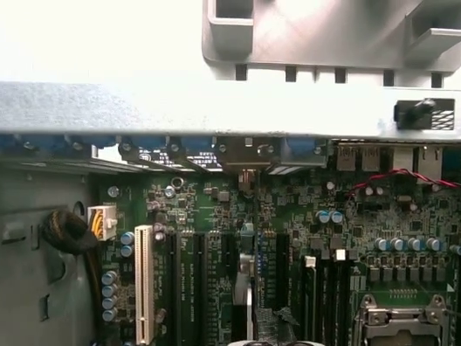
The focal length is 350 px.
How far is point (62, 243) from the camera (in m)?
0.193
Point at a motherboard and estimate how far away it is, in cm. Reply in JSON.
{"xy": [354, 244], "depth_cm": 26.2}
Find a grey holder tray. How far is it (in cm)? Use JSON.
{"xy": [359, 34], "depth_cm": 26.9}
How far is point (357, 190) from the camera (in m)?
0.256
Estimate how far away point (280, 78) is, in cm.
27.1
